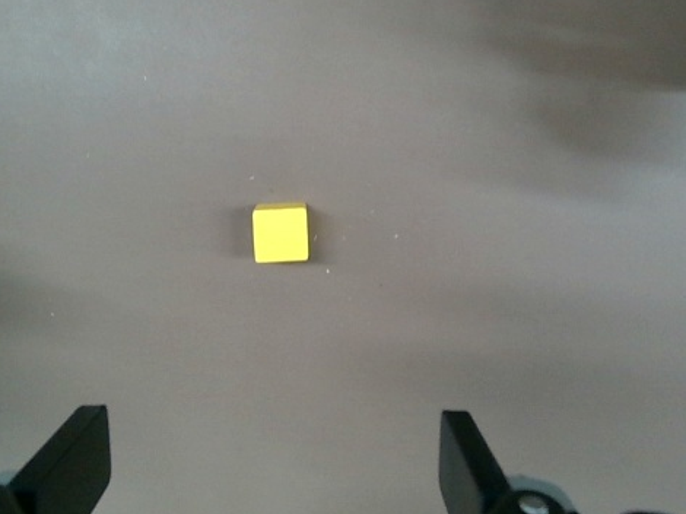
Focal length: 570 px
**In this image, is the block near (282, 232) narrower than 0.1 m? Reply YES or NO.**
YES

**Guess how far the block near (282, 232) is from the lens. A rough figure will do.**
roughly 0.52 m

